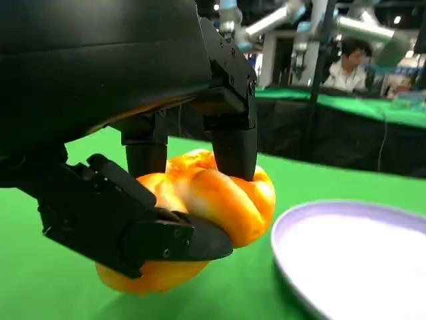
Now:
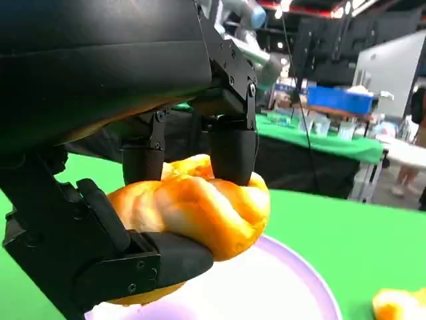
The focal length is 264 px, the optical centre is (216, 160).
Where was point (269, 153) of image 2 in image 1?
[400, 143]
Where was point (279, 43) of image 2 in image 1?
[398, 17]
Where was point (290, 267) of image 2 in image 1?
out of view
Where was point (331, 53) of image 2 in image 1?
out of view
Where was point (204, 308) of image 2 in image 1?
[381, 286]
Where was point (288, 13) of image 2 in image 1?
out of view
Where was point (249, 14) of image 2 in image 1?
out of view
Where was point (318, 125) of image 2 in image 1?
out of view
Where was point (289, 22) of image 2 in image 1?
out of view
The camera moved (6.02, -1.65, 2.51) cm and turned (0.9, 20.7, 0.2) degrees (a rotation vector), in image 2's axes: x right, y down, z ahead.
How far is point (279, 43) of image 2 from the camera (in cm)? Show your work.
Same point in image 1: (398, 17)
Lens distortion: small
Without the rotation = (398, 17) rotated by (-0.9, -20.7, -0.2) degrees = (280, 43)
Disparity in x = 280 - 279 = 1 px, too small to triangulate
Estimated depth ≈ 424.6 cm
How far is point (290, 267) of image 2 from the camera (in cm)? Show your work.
Same point in image 1: out of view, so can't triangulate
Estimated depth ≈ 26.1 cm
